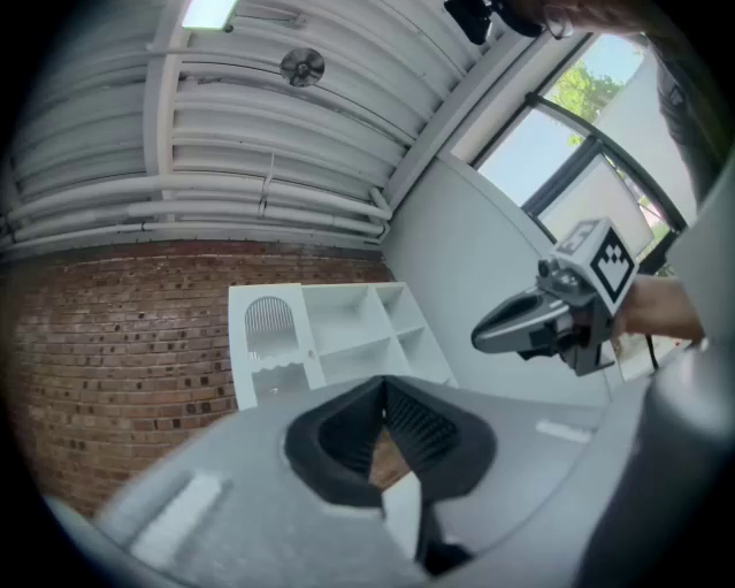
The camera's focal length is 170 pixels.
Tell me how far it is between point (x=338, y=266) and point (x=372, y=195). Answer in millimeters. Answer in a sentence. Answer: They're about 764 millimetres apart.
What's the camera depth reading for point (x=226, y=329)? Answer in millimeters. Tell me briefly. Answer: 755 millimetres or so.
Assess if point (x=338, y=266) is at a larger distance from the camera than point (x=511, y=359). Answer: Yes.
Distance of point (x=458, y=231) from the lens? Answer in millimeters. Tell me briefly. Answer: 1101 millimetres or so.
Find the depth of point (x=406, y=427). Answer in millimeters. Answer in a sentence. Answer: I'd estimate 84 millimetres.
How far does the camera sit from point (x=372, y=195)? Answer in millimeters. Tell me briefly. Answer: 1495 millimetres or so.
